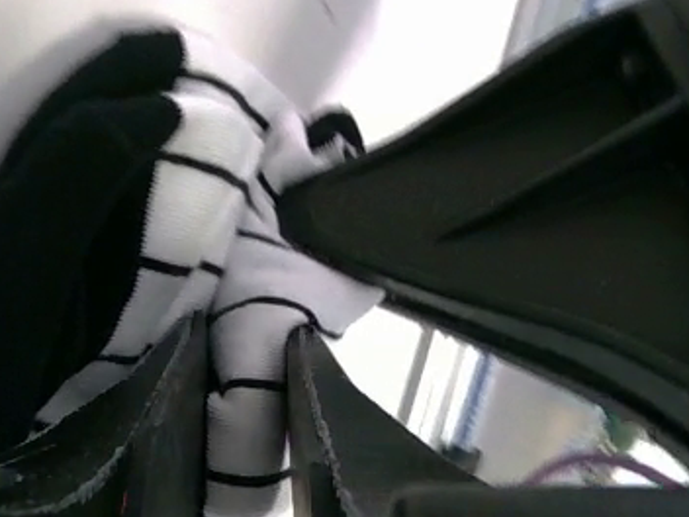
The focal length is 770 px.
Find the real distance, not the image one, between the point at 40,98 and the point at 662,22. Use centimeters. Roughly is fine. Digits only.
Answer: 10
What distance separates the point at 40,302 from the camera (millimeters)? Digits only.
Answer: 111
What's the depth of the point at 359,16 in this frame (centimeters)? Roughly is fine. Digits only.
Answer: 19
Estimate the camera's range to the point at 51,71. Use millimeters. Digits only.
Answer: 115
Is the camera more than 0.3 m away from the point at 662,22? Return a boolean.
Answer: false
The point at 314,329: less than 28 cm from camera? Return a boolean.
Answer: true
